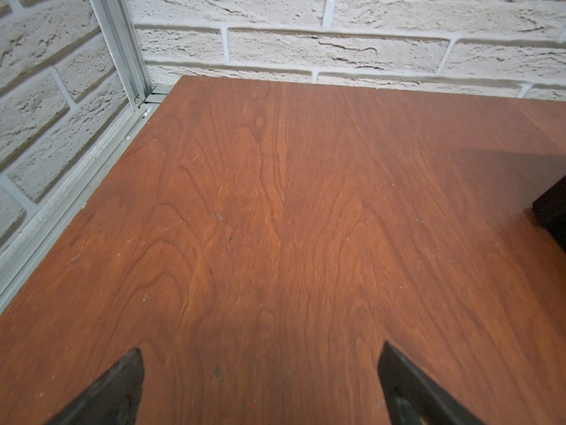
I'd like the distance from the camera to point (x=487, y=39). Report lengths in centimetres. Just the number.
37.6
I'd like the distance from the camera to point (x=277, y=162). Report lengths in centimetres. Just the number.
27.4
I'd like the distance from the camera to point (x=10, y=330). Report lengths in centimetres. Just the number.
14.7
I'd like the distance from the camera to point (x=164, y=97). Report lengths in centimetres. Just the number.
39.1
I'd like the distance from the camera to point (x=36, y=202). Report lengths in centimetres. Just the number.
24.1
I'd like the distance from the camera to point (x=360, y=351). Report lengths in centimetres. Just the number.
15.7
